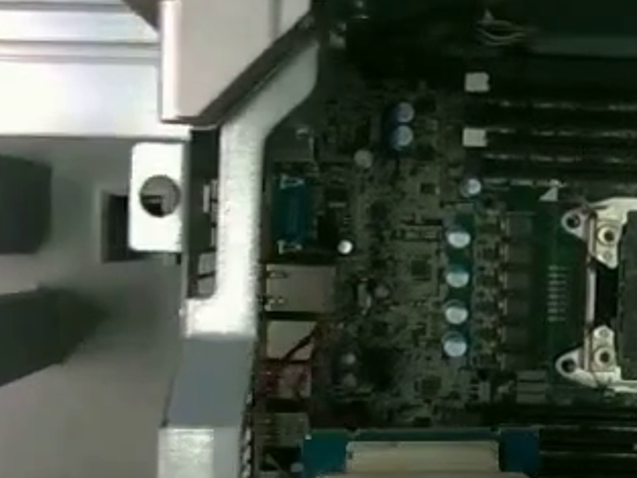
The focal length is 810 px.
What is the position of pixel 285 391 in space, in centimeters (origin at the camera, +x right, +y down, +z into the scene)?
(-1.2, 5.7, 30.4)

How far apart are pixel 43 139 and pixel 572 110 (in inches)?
8.32

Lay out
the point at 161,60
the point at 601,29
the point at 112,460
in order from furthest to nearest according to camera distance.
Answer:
the point at 112,460
the point at 601,29
the point at 161,60

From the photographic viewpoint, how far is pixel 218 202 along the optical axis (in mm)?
182

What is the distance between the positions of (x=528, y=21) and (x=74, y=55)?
0.599ft

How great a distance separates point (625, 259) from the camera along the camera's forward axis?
0.305 metres

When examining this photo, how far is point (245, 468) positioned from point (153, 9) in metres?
0.100

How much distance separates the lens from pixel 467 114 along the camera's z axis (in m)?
0.297

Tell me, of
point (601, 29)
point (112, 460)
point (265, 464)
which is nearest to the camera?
point (601, 29)

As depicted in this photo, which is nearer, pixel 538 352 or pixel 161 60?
pixel 161 60

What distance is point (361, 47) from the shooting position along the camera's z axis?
0.301 m

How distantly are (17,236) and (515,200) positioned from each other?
193mm

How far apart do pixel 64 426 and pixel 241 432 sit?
0.187m

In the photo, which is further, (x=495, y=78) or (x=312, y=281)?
(x=495, y=78)

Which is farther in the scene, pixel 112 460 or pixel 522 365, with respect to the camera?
pixel 112 460

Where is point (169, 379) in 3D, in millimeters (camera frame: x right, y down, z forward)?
(-59, 56, 328)

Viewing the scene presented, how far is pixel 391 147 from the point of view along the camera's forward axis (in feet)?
1.032

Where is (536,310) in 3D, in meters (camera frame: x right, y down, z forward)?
(0.085, 0.028, 0.311)

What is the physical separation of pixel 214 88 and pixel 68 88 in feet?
0.604

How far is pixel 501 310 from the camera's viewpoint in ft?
1.023

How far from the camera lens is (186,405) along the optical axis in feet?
0.560

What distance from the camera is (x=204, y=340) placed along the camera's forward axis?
18.2 centimetres

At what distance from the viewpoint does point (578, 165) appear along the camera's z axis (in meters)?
0.308
